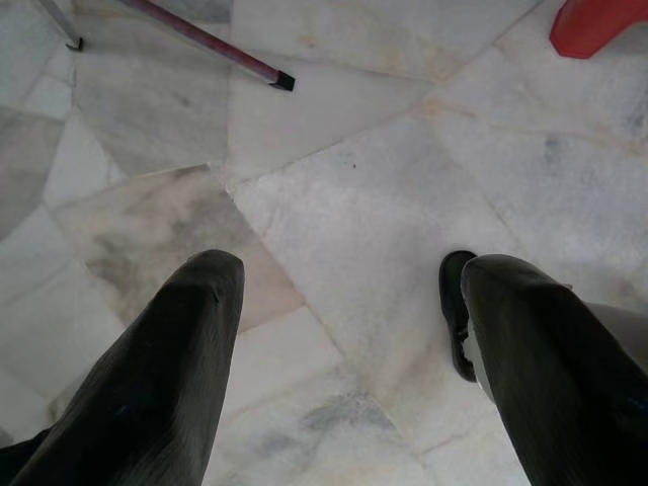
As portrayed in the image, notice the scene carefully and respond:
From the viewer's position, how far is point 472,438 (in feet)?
2.061

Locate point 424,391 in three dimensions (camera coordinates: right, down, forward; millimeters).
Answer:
(150, 227, 640)

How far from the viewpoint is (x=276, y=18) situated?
670 mm

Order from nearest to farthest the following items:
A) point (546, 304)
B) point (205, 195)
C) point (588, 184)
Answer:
point (546, 304) → point (588, 184) → point (205, 195)

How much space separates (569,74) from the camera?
1.976ft

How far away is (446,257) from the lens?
2.083 ft

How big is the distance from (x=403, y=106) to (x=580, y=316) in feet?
2.036

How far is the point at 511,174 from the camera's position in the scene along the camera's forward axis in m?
0.620

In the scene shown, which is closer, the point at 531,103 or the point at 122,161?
the point at 531,103

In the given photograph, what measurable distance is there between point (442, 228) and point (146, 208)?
50.6 cm

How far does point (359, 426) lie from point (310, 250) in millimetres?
293

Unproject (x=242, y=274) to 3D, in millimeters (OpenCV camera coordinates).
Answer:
(-20, 7, 99)

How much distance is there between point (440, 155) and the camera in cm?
63.4

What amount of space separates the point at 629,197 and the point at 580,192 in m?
0.066

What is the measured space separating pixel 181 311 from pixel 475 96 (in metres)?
0.652

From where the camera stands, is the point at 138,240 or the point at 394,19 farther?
the point at 138,240

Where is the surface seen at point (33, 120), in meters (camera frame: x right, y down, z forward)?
(-0.553, -0.233, 0.774)

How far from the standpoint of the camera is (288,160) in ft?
2.208

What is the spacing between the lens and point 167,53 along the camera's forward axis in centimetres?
70.8

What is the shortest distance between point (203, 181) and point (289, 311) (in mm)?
263

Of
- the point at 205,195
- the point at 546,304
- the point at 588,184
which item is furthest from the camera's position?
the point at 205,195

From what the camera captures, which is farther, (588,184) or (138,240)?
(138,240)

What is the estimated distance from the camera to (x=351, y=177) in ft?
2.153
